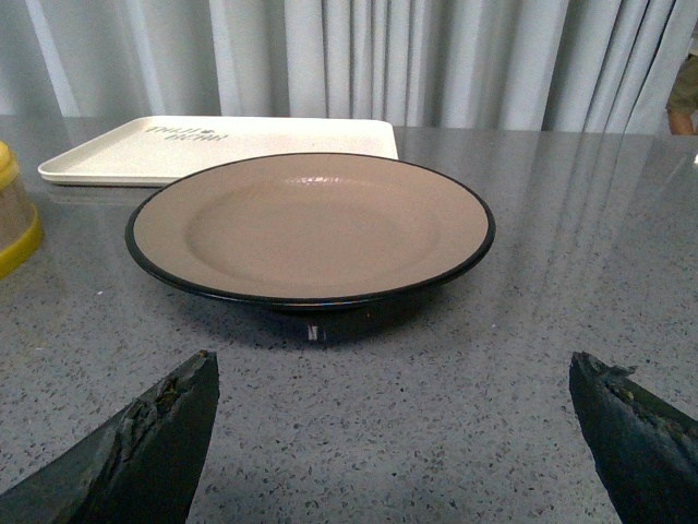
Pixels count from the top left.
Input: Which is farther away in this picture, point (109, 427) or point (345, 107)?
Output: Point (345, 107) is further away.
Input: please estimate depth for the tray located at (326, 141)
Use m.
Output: About 0.591 meters from the camera.
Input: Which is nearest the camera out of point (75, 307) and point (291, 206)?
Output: Point (75, 307) is closer.
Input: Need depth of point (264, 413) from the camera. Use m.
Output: Roughly 0.196 meters.
